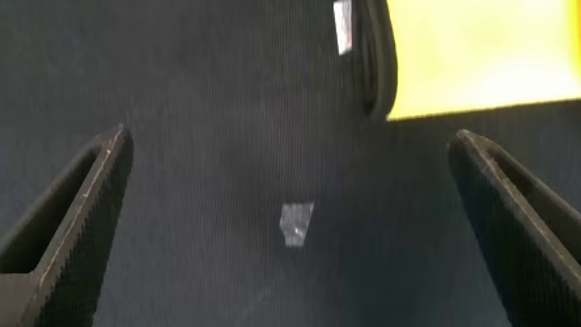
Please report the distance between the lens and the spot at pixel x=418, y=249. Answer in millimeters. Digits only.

259

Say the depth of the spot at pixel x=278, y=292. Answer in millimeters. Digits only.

257

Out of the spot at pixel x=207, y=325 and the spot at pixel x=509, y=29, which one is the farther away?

spot at pixel x=207, y=325

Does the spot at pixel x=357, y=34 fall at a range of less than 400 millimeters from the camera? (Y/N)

Y

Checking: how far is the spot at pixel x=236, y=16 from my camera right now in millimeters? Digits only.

215

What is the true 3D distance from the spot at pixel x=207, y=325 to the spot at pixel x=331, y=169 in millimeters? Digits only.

123

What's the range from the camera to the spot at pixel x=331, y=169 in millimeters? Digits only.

240

